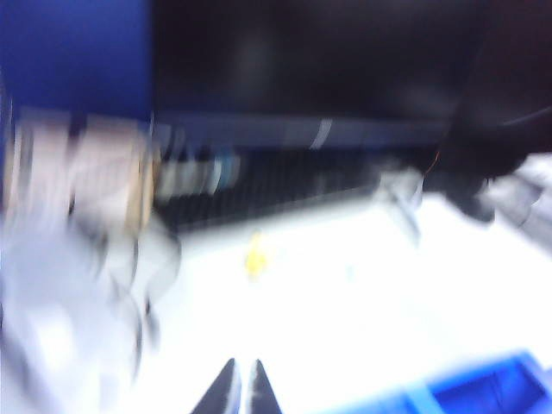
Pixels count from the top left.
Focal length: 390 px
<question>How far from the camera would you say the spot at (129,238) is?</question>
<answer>0.577 metres</answer>
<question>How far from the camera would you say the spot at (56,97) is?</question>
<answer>0.594 metres</answer>
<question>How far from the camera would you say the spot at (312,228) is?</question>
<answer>0.679 metres</answer>
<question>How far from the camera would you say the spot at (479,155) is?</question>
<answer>0.858 metres</answer>
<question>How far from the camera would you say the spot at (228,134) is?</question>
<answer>0.683 metres</answer>
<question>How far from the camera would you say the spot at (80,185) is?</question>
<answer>0.573 metres</answer>
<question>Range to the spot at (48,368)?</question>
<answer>0.356 metres</answer>
